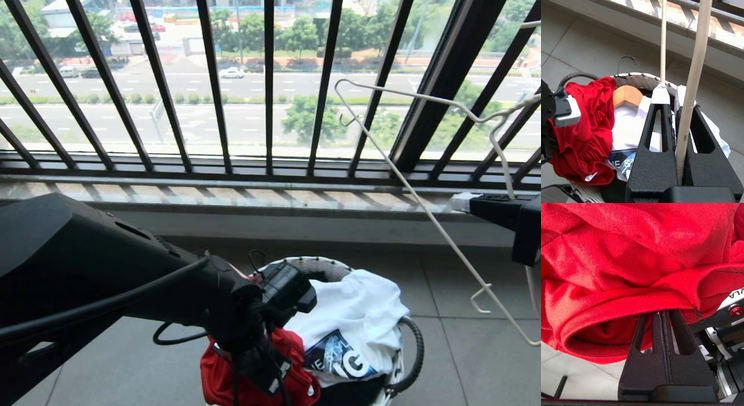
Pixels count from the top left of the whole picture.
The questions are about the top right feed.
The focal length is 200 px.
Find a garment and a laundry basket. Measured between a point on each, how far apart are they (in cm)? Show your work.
Garment: pixel (592, 132), depth ~ 44.0 cm
Laundry basket: pixel (641, 80), depth ~ 52.6 cm
Offset across the image ~ 15.9 cm
Depth offset = 52.6 - 44.0 = 8.6 cm
Distance = sqrt(offset across the image**2 + depth offset**2) = sqrt(15.9**2 + 8.6**2) = 18.1 cm
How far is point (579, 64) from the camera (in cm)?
96.1
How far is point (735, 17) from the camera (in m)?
0.576
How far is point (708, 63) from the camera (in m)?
0.744
